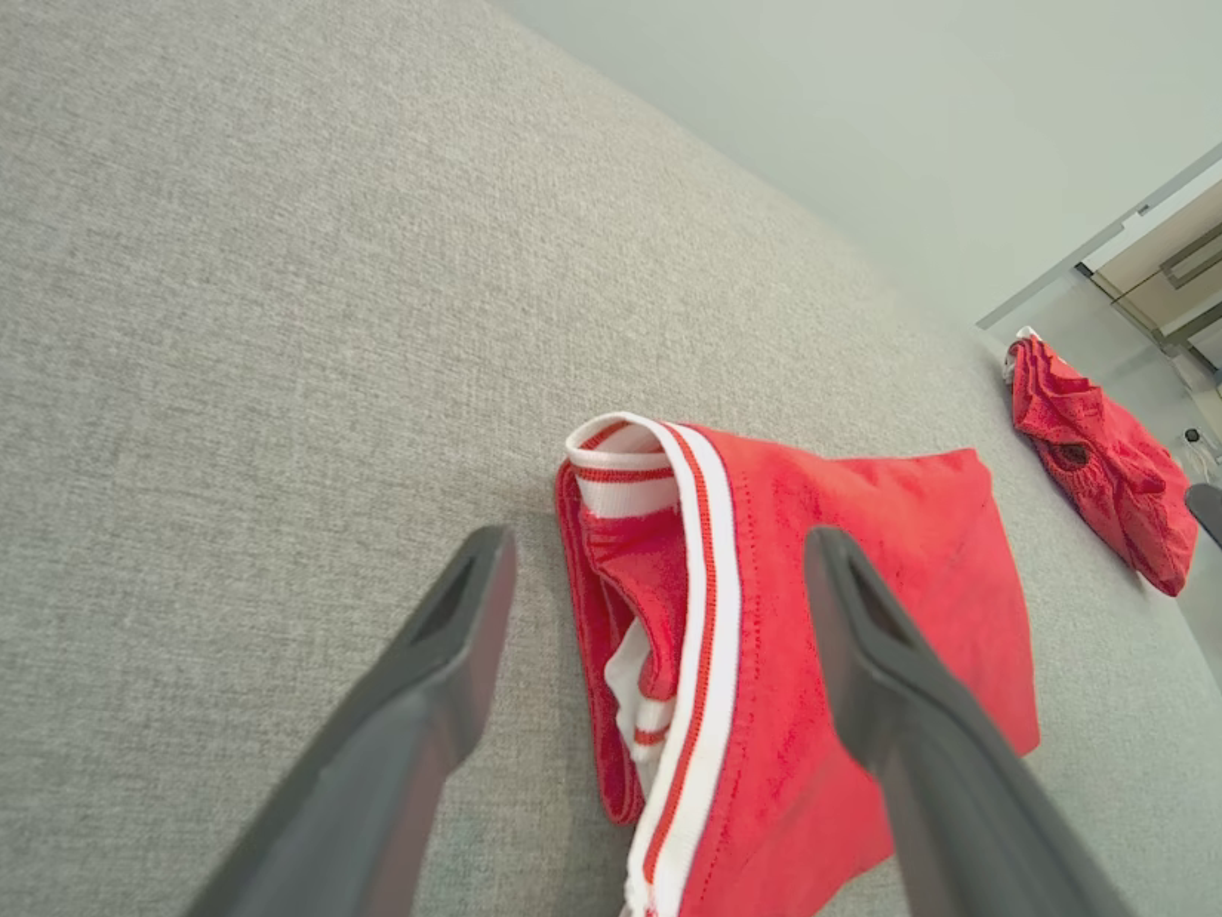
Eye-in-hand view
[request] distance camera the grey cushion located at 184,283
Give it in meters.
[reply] 0.168
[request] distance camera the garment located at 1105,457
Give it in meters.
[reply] 0.443
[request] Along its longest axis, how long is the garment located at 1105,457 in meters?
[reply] 0.167
